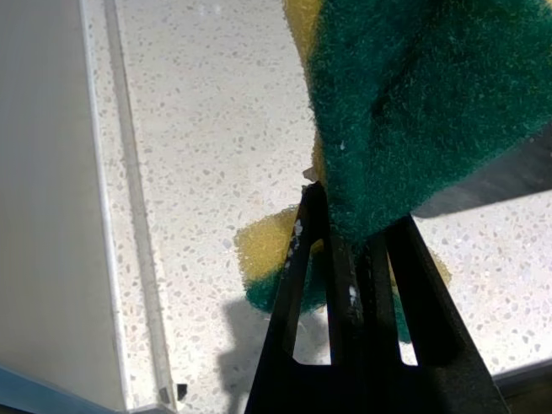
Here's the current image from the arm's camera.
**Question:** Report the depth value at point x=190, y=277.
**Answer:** The depth is 32.5 centimeters.

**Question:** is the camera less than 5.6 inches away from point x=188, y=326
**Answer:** No.

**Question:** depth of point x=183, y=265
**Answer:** Looks like 32.9 centimeters.

